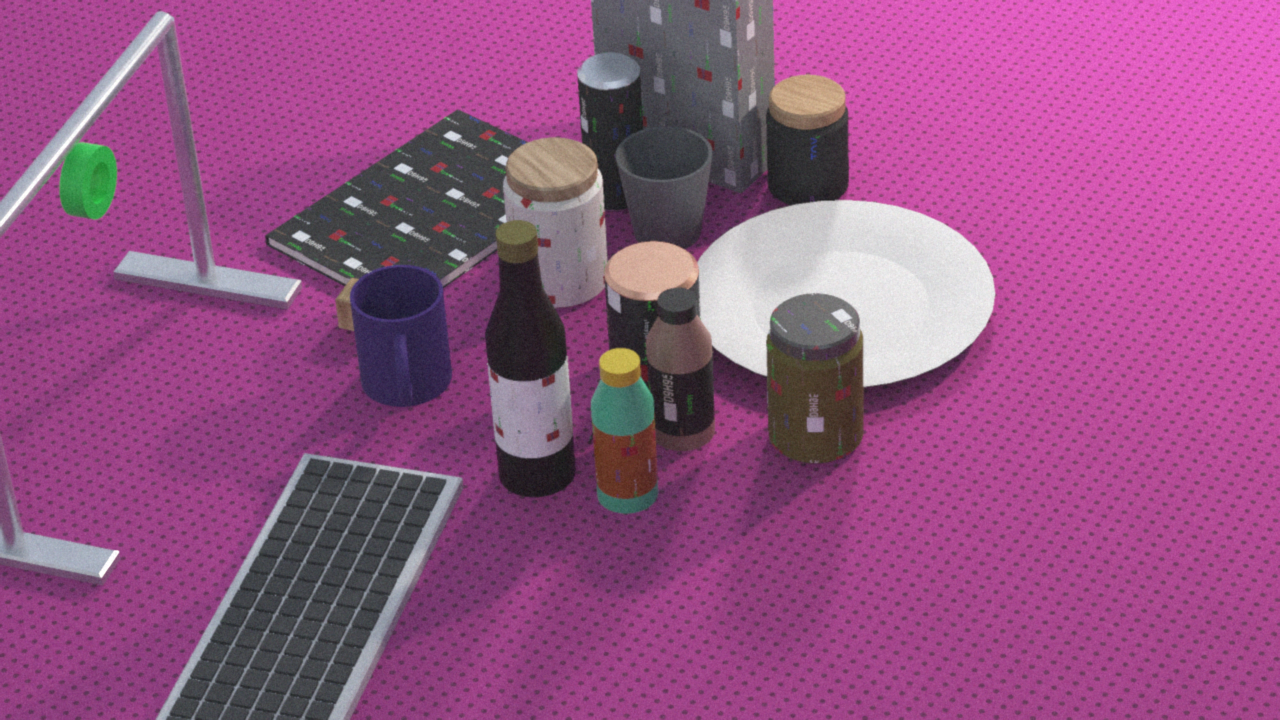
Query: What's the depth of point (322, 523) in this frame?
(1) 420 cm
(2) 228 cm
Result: 2
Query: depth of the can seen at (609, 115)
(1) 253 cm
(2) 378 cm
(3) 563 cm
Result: 1
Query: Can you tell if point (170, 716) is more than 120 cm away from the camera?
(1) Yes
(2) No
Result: 1
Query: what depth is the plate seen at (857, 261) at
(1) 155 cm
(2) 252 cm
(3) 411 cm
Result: 2
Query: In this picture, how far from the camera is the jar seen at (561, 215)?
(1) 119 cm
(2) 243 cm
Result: 2
